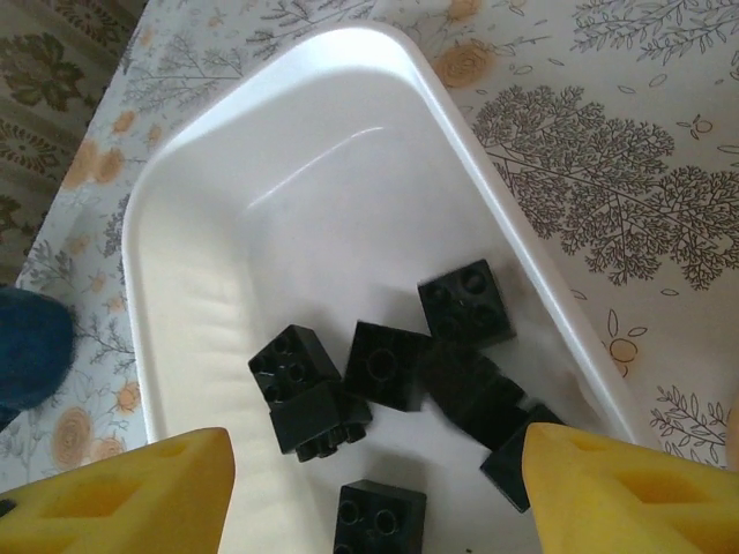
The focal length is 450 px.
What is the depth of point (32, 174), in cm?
42.6
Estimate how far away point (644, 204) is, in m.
0.19
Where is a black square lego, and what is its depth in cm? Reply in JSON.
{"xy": [381, 516], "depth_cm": 17.6}
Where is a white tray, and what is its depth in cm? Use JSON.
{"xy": [335, 185], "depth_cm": 25.0}
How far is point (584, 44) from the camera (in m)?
0.21
